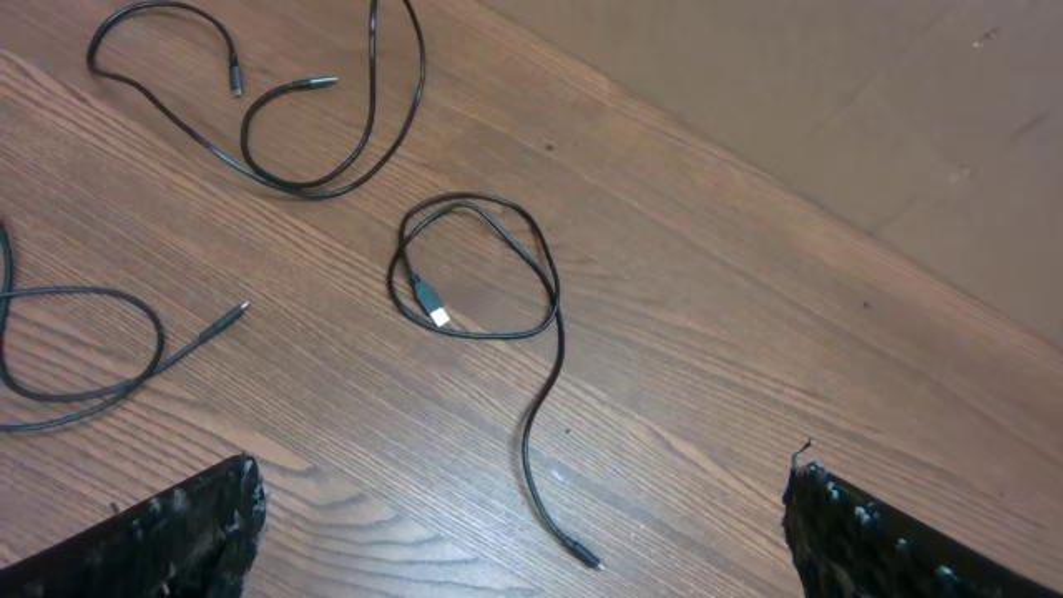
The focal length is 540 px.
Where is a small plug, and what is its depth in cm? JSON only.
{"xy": [426, 293], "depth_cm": 45.7}
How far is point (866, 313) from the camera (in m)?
0.61
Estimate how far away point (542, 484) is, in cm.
42.2
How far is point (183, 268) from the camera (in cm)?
41.4
